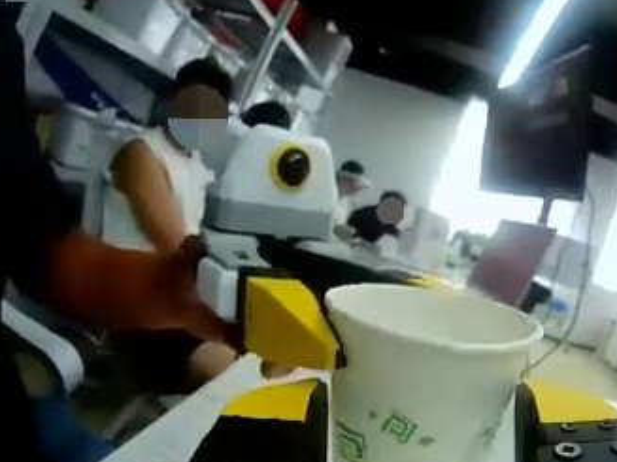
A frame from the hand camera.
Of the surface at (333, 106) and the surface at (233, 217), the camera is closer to the surface at (233, 217).
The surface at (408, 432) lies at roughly 0.107 m from the camera.
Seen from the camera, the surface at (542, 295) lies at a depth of 2.040 m.
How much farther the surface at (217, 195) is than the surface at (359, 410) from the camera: 0.115 m.
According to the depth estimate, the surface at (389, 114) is 4.991 m from the camera.
